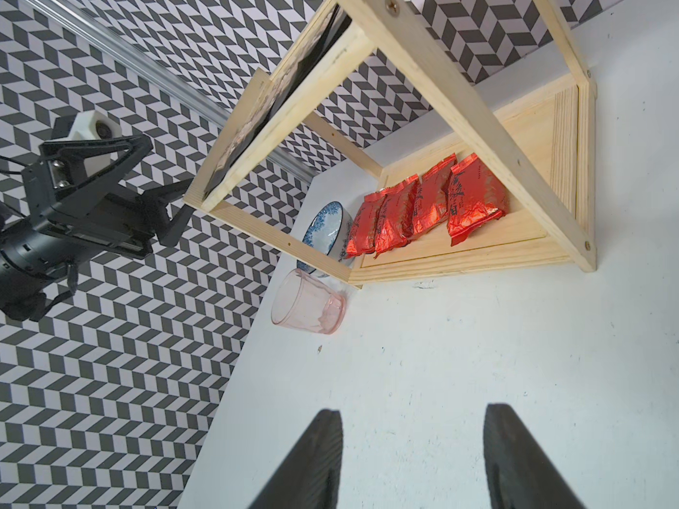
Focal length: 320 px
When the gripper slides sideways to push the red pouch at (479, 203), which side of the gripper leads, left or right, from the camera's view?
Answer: Right.
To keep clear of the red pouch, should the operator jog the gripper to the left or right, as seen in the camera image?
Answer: Left.
